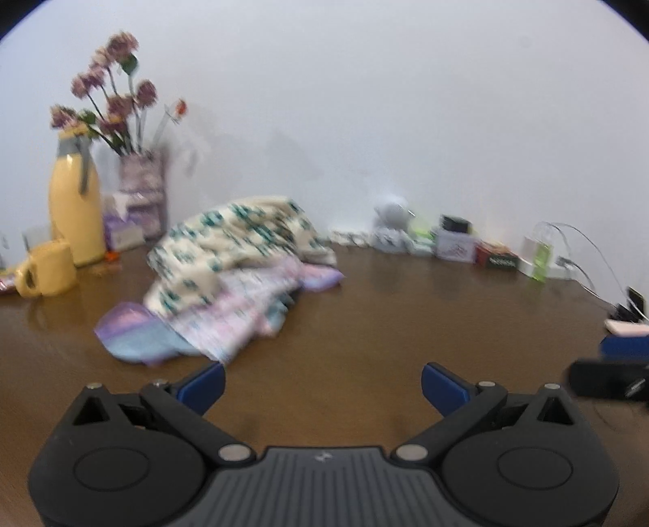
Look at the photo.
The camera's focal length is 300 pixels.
[request] In this picture, how far from the camera is the yellow flask located at (75, 215), in cm? Reply in plain English.
[reply] Close to 46.2 centimetres.
[request] distance from camera to the wooden table located at (406, 308), in cm? Reply in plain English.
[reply] Somewhere near 44.9 centimetres.
[request] Give me the depth of the surface at (127, 278). Measure in cm. Reply in plain English.
[reply] The camera is 48.8 centimetres from the surface at (127, 278).
[request] Checking: how far is the surface at (322, 407) from my camera right now, in cm? Reply in plain English.
[reply] That's 25.3 centimetres.
[request] What's the distance to the surface at (523, 279) from the camera position, in cm? Reply in plain English.
[reply] Somewhere near 63.2 centimetres.
[request] how far away is the surface at (546, 230) from the camera in this shot
Measure in cm. Reply in plain English.
[reply] Around 67.9 centimetres.
[request] Depth estimate for the surface at (106, 123), please. Measure in cm. Reply in plain English.
[reply] Around 47.2 centimetres.
[request] Could you tell me how far apart the yellow flask located at (75, 215) and the wooden table located at (406, 308) really are, in cm? Reply in plain English.
[reply] Roughly 67.9 centimetres in a straight line.
